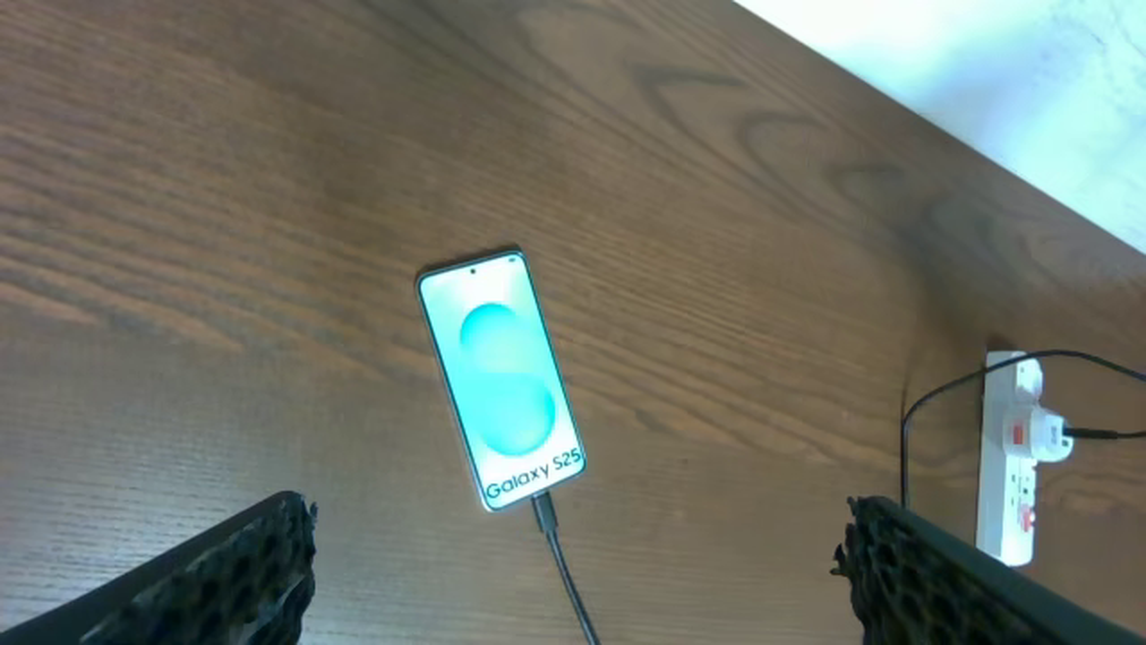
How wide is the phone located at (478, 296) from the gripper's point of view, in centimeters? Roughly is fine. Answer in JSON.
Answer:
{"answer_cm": 7}
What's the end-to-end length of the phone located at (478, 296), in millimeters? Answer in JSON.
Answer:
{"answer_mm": 147}
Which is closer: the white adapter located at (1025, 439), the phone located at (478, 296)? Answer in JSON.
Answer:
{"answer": "phone"}
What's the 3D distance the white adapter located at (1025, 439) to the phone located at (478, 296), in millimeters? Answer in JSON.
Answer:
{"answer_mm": 524}
